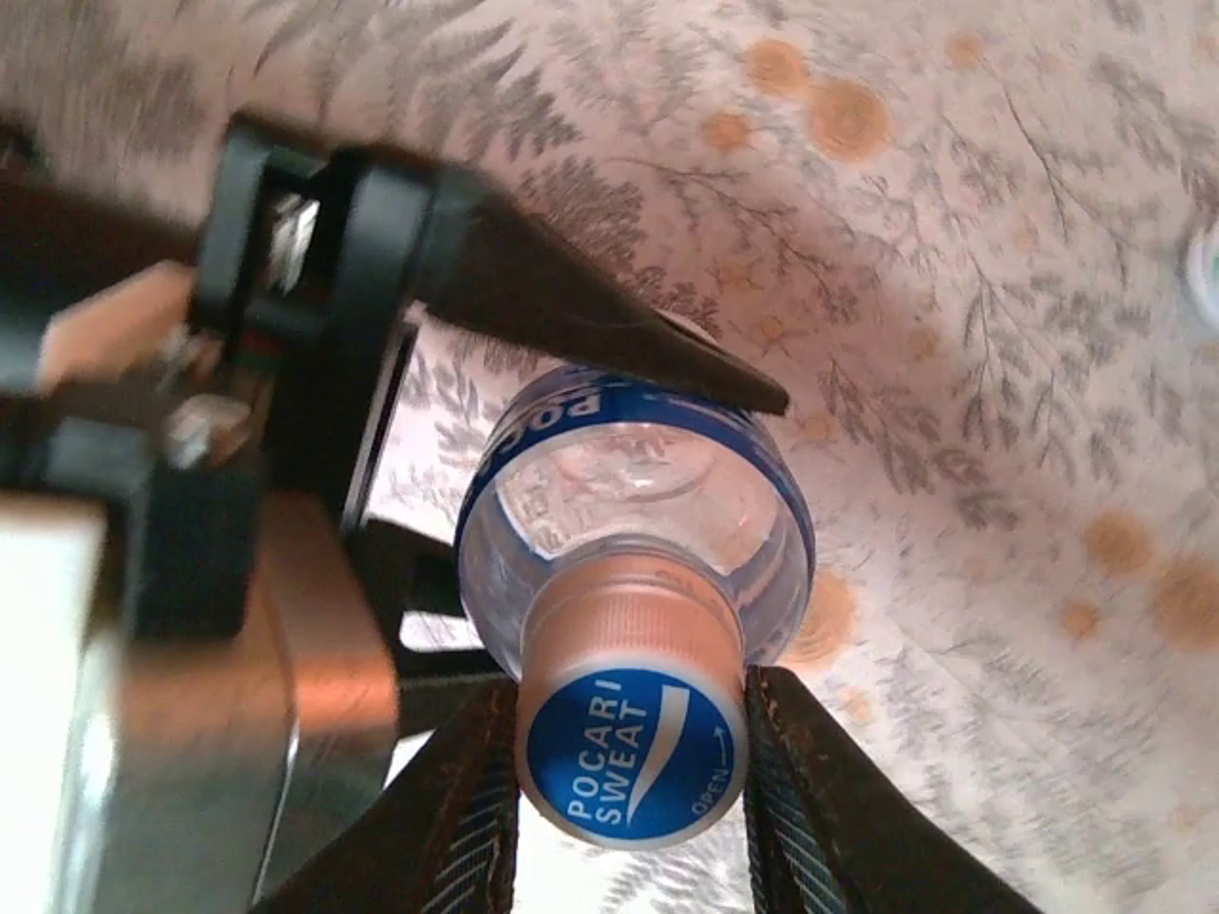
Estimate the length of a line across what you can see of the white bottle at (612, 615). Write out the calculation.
True span ≈ 6.8 cm
Edge pixels: (542, 812), (691, 398)
Apparent span = √((691 − 542)² + (812 − 398)²) = 440 px
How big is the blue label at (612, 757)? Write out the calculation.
True span ≈ 2.5 cm
Edge pixels: (529, 774), (731, 734)
Apparent span = √((731 − 529)² + (774 − 734)²) = 206 px
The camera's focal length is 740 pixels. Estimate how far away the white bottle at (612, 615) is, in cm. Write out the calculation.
Depth = focal length × true span / apparent span = 740 × 6.8 / 440 = 11.4 cm
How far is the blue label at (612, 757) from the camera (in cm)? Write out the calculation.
Depth = focal length × true span / apparent span = 740 × 2.5 / 206 = 9.0 cm
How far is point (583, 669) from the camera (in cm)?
8.7
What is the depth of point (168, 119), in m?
0.319
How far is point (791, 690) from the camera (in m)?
0.084
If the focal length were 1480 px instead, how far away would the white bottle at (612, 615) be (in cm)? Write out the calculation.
Depth = focal length × true span / apparent span = 1480 × 6.8 / 440 = 22.9 cm
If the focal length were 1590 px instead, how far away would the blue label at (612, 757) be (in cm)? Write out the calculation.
Depth = focal length × true span / apparent span = 1590 × 2.5 / 206 = 19.3 cm
